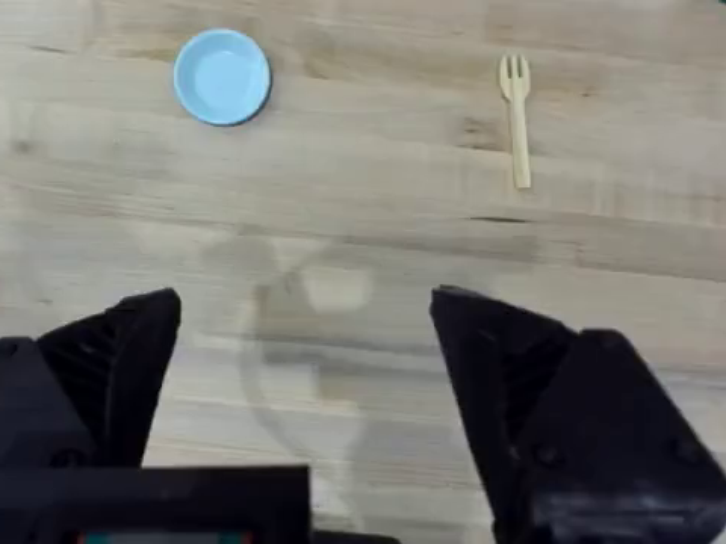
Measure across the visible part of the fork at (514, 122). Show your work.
True span ~ 11.4 cm
Opposite edges: (513, 55), (515, 188)
Span in pixels = sqrt((515 - 513)**2 + (188 - 55)**2) = 133 px
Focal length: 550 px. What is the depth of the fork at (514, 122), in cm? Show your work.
Depth = focal length * true span / span in pixels = 550 * 11.4 / 133 = 47.1 cm
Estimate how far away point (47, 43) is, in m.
0.462
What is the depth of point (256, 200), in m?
0.467
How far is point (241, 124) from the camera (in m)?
0.467
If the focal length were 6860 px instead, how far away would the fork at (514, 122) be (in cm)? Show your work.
Depth = focal length * true span / span in pixels = 6860 * 11.4 / 133 = 588.0 cm
